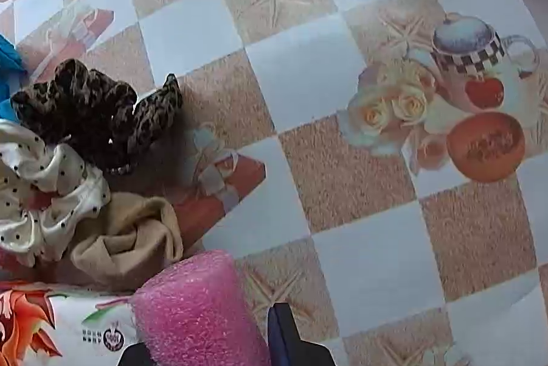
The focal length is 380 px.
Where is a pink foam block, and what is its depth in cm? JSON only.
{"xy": [217, 362], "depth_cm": 8.2}
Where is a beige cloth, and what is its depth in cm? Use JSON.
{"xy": [126, 246], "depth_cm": 19.8}
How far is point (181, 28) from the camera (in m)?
0.240
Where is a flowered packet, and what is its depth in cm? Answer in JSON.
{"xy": [41, 343], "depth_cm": 20.1}
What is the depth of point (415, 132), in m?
0.193
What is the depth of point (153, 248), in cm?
19.5
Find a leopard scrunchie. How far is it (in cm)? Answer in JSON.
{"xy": [95, 112], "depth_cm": 19.5}
